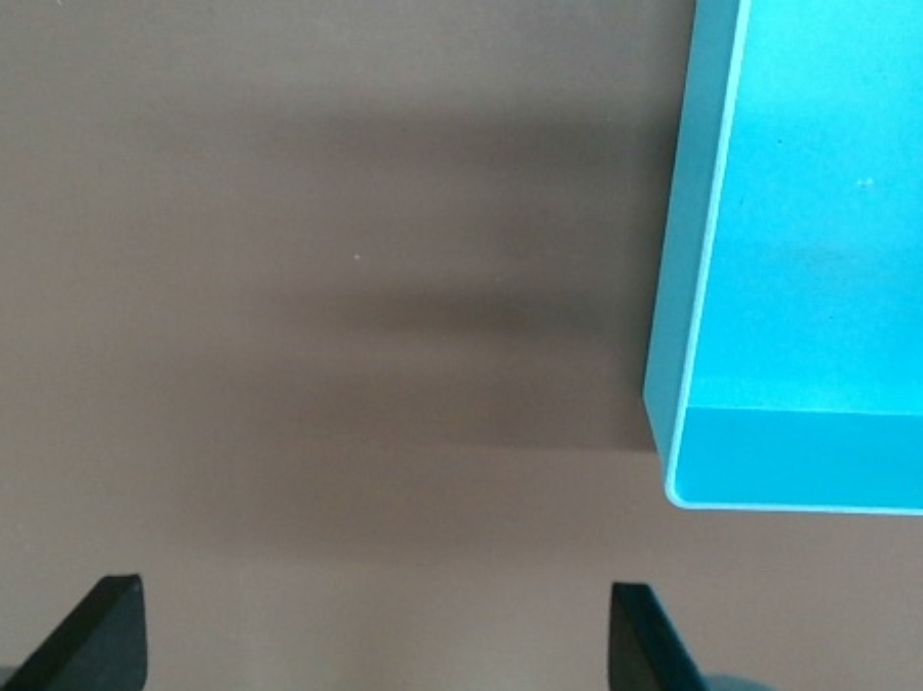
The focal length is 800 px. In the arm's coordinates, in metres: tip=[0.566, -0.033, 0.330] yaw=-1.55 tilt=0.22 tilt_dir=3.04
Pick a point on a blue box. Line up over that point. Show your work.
Blue box: pixel (870, 336)
Where the gripper would land: (427, 231)
Error right in the image ≈ 0.279 m
Error up in the image ≈ -0.069 m
Image right, in the arm's axes = (cos(yaw), sin(yaw)) = (cos(-1.55), sin(-1.55)) = (0.021, -1.000)
Image up, in the arm's axes = (-sin(yaw), cos(yaw)) = (1.000, 0.021)
Move = error right * image right + error up * image up = 0.279 * (0.021, -1.000) + (-0.069) * (1.000, 0.021) = (-0.063, -0.280) m
Goal = tip + move = (0.566, -0.033) + (-0.063, -0.280) = (0.503, -0.313) m
Distance to move = sqrt((-0.063)^2 + (-0.280)^2) = 0.287 m
Lined up to begin with (within 0.02 m)? 0.287 >= 0.02, so no
